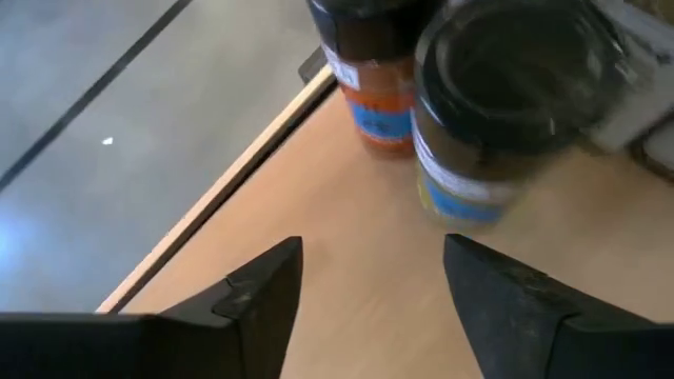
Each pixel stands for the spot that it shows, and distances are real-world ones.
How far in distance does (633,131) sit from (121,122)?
1655mm

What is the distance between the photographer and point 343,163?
188 millimetres

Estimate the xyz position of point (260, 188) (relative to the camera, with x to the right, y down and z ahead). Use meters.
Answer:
(-0.045, -0.002, 0.196)

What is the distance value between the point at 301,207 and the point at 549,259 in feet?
0.40

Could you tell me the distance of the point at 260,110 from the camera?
125.7 centimetres

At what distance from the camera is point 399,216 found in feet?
0.57

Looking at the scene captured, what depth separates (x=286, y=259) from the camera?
8.6cm

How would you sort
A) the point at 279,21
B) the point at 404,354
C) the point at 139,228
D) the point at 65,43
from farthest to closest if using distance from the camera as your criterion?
1. the point at 65,43
2. the point at 279,21
3. the point at 139,228
4. the point at 404,354

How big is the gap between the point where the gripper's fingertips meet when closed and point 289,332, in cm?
3.6

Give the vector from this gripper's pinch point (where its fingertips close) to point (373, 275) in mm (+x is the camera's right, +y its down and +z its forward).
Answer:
(7, 22, 58)

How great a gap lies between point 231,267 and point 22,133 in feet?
6.43

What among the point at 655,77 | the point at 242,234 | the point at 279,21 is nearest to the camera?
the point at 655,77

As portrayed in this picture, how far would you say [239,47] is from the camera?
1371 millimetres

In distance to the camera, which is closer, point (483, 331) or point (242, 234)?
point (483, 331)

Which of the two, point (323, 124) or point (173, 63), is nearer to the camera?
point (323, 124)

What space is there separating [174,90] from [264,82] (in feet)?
1.33

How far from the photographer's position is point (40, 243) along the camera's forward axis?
1325 millimetres

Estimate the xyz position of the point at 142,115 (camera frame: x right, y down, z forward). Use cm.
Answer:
(-80.8, -31.8, 139.1)

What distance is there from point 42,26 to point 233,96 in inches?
50.81

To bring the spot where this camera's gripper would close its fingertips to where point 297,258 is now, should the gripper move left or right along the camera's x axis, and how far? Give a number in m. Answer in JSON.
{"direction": "left", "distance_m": 0.022}

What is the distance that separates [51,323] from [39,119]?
204.1cm

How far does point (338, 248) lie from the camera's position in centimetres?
17.6

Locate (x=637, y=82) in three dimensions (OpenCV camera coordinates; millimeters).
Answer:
(108, -40, 122)

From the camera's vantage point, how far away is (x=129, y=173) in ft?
4.34

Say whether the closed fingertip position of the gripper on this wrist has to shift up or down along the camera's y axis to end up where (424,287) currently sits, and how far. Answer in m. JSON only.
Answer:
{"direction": "down", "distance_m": 0.026}

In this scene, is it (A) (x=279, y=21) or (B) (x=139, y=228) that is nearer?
(B) (x=139, y=228)

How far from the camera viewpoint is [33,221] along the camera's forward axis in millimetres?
1369
